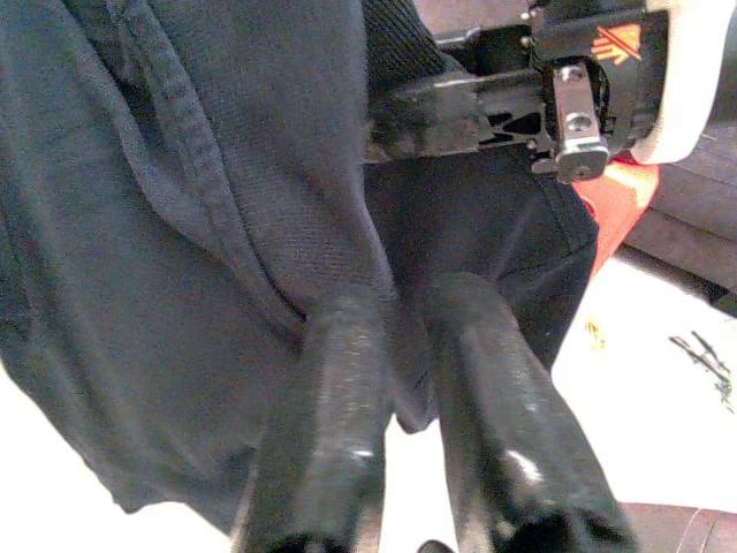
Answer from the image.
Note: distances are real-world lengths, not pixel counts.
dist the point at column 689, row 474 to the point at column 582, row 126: 108.6 centimeters.
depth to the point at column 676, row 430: 98.0 centimeters.
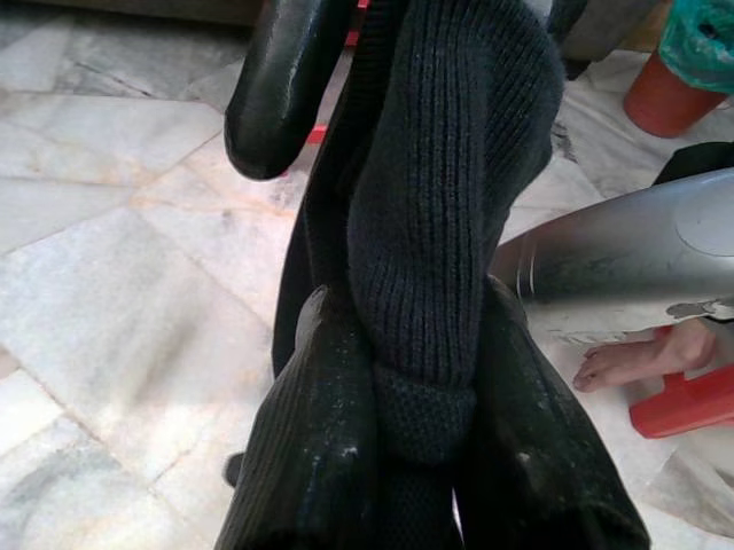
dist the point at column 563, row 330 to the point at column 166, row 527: 67.3 centimeters.
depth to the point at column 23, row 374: 76.0 centimeters.
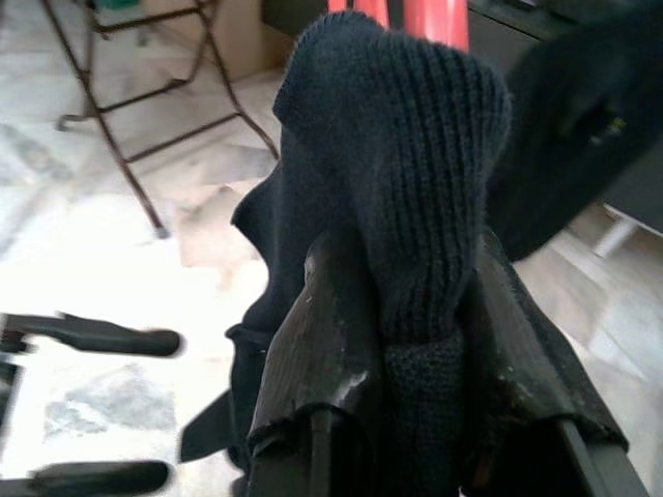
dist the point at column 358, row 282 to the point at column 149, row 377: 97.8 centimeters.
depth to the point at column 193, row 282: 104.9 centimeters.
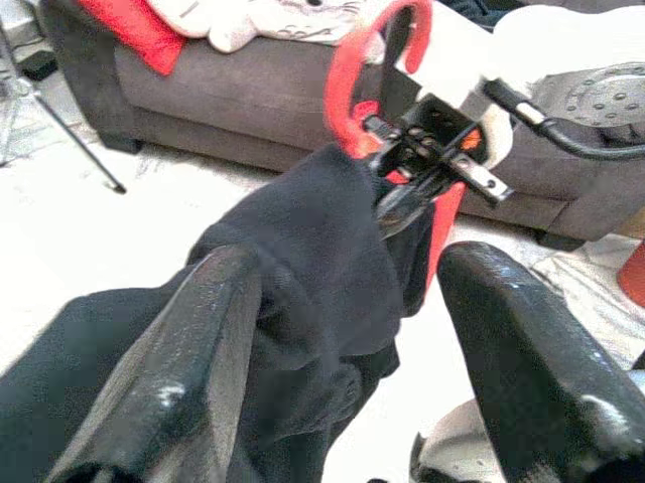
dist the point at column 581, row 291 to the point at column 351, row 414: 122.0 centimeters.
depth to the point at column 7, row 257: 103.0 centimeters.
